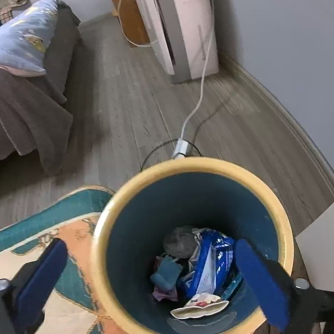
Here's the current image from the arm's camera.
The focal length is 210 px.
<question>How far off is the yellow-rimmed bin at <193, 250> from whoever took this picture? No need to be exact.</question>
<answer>~0.41 m.</answer>
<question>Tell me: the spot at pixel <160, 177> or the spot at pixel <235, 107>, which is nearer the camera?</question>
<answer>The spot at pixel <160, 177>.</answer>
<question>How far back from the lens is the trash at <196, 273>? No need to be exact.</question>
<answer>~0.36 m.</answer>
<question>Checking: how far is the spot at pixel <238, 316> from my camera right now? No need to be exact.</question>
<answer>~0.20 m.</answer>
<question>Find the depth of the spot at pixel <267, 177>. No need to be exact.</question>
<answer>~0.55 m.</answer>
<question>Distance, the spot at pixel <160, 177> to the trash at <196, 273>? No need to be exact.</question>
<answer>~0.21 m.</answer>
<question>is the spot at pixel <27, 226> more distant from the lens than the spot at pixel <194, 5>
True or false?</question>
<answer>False.</answer>
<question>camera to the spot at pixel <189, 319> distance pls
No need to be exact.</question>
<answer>~0.29 m.</answer>
